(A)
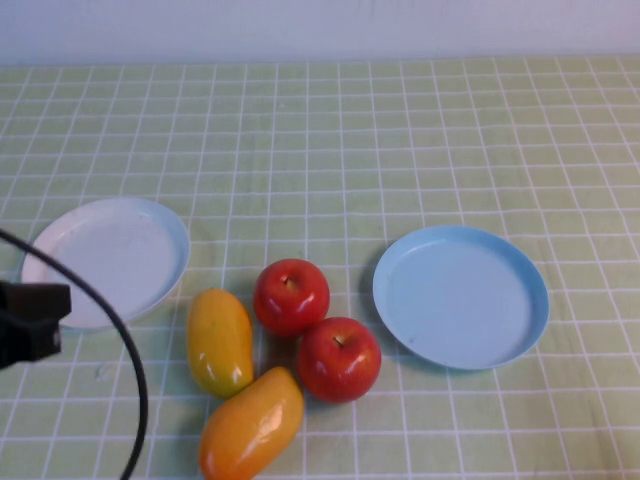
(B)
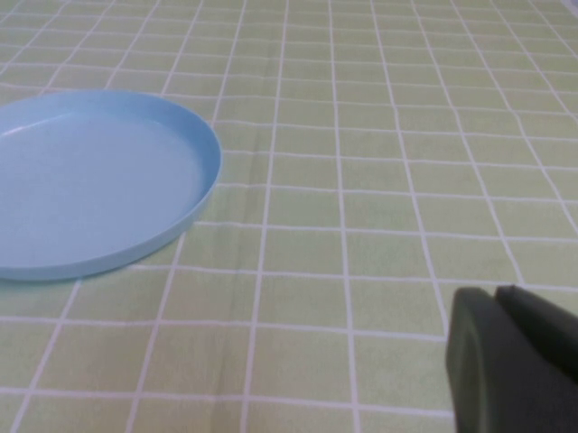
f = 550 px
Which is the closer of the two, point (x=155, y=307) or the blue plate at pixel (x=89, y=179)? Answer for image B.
It looks like point (x=155, y=307) is nearer.
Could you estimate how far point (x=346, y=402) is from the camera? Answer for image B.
It's 10.2 inches away.
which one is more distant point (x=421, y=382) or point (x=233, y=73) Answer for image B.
That's point (x=233, y=73).
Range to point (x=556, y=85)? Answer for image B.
The camera is 20.2 inches from point (x=556, y=85).
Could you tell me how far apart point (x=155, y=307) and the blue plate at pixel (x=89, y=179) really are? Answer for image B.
Just about 4.9 inches.
